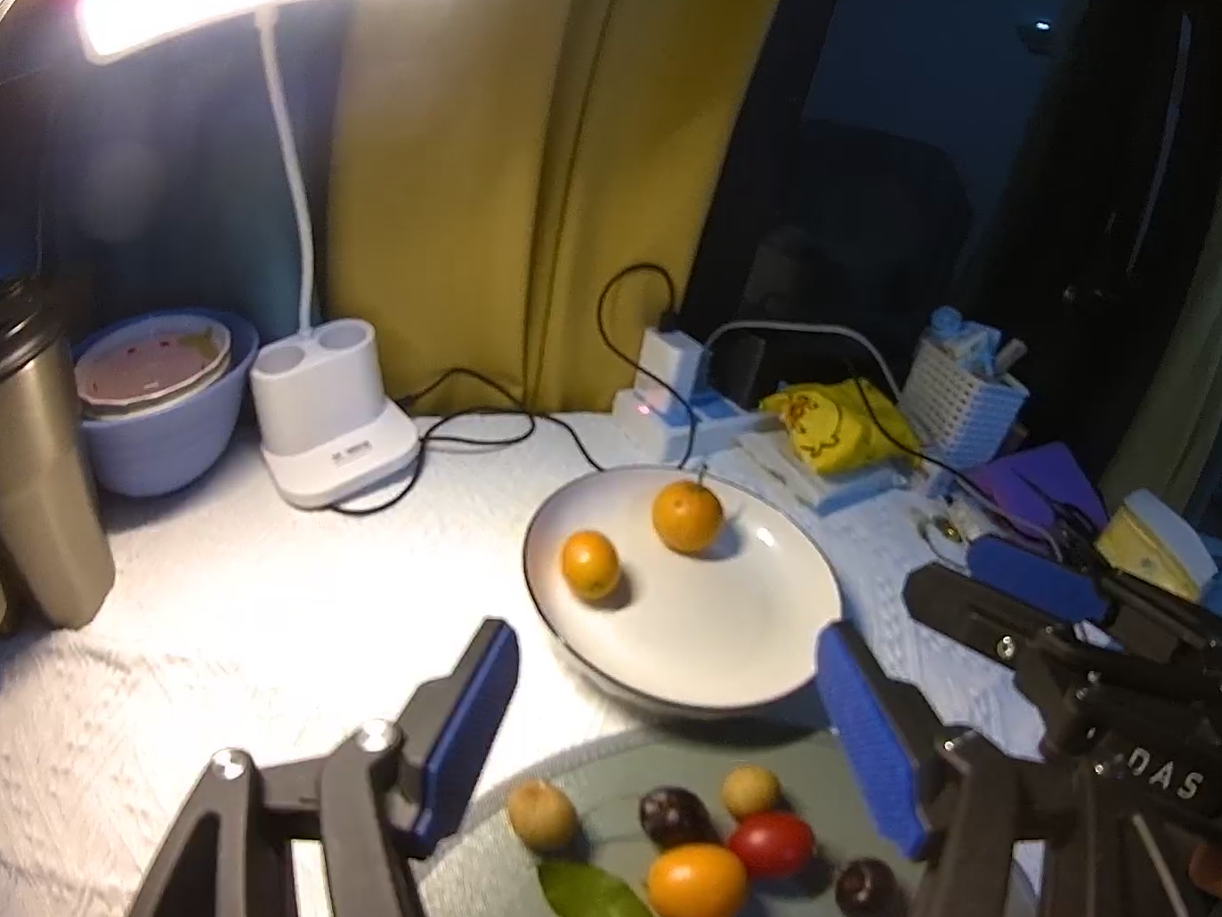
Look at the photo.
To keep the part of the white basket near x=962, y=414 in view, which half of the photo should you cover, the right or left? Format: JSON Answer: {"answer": "left"}
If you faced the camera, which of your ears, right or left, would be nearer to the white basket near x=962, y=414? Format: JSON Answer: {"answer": "left"}
